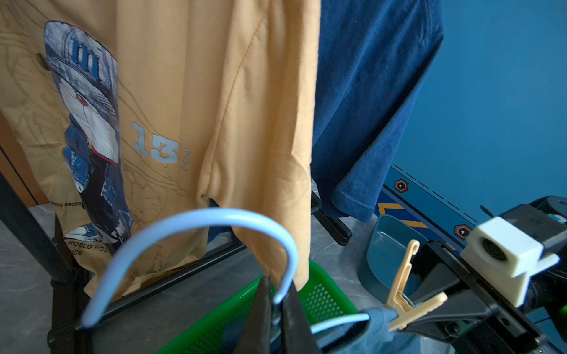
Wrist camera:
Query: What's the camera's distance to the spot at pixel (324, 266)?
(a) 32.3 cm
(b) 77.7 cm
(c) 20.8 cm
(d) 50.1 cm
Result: (d) 50.1 cm
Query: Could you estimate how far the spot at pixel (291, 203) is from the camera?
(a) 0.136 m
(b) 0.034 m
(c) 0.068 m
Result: (a) 0.136 m
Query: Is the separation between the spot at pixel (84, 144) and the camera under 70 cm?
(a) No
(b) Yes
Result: (b) Yes
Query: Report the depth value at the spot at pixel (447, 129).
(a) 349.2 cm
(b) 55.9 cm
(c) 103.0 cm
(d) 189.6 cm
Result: (b) 55.9 cm
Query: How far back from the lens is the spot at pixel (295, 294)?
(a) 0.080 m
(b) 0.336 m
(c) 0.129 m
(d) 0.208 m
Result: (a) 0.080 m
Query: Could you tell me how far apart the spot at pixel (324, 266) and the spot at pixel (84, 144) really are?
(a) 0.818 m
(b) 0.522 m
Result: (b) 0.522 m
